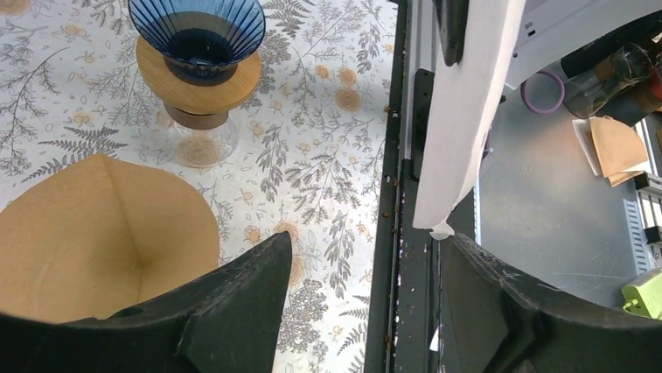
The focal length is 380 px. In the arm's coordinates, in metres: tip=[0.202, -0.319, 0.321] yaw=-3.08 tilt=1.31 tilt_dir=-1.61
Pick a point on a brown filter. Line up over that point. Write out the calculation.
Brown filter: at (109, 235)
Where the gripper would land: (270, 316)
Gap right in the image: about -0.124 m
Gap up in the image: about 0.027 m
Image right, in the arm's axes = (cos(yaw), sin(yaw)) = (cos(-3.08), sin(-3.08)) = (-0.998, -0.062)
Image up, in the arm's axes = (-sin(yaw), cos(yaw)) = (0.062, -0.998)
Move = gap right * image right + gap up * image up = -0.124 * (-0.998, -0.062) + 0.027 * (0.062, -0.998) = (0.125, -0.019) m
Goal = tip + move = (0.202, -0.319) + (0.125, -0.019) = (0.327, -0.338) m
Distance to move = sqrt(0.125^2 + (-0.019)^2) = 0.126 m
Lined up before moving (within 0.02 m)? 0.126 >= 0.02, so no
